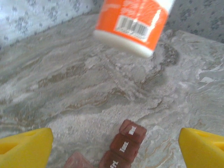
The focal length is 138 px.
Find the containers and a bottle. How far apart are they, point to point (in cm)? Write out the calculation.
Containers: pixel (128, 143), depth ≈ 20.1 cm
Bottle: pixel (134, 25), depth ≈ 7.6 cm
Difference in the image plane ≈ 12.1 cm
Depth difference = 20.1 - 7.6 = 12.5 cm
Distance = √(difference in the image plane² + depth difference²) = √(12.1² + 12.5²) = 17.4 cm
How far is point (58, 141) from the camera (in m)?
0.222
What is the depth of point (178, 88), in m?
0.311
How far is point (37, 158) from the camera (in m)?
0.076
